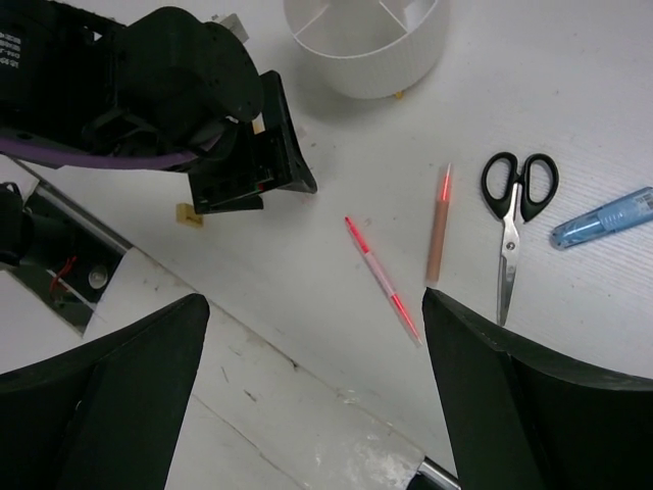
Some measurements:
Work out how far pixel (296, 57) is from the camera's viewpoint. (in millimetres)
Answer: Around 464 mm.
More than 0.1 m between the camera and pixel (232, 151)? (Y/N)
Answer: Y.
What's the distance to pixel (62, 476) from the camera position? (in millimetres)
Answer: Around 70 mm.
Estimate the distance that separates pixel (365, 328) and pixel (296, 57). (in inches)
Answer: Around 12.4 in.
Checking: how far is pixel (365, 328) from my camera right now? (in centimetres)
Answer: Around 39.1 cm.
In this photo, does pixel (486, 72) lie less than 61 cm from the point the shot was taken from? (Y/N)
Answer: Y.
